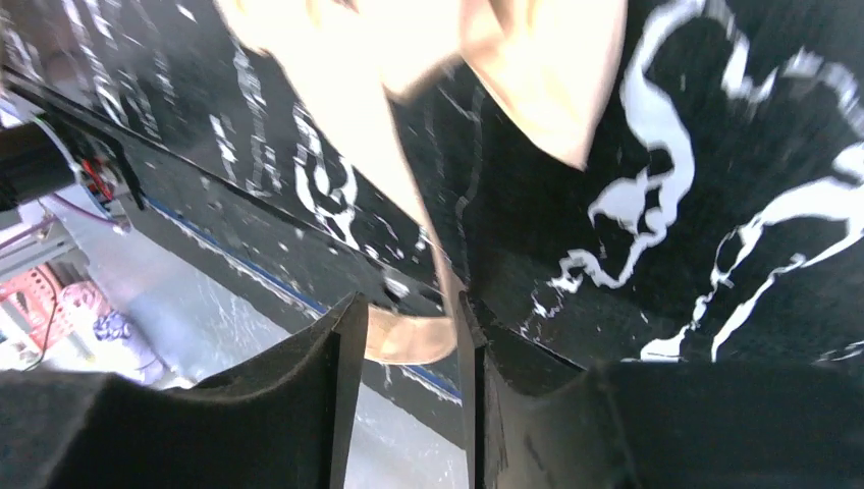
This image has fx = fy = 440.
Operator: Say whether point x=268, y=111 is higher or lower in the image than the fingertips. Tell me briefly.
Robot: In the image, point x=268, y=111 appears higher than the fingertips.
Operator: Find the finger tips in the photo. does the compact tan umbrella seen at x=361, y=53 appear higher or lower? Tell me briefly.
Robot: In the photo, the compact tan umbrella seen at x=361, y=53 appears higher than the finger tips.
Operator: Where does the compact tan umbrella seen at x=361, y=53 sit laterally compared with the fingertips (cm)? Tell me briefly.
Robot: 1.7 cm left, approximately.
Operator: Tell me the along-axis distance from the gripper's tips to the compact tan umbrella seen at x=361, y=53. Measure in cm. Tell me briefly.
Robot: I'd say 7.2 cm.
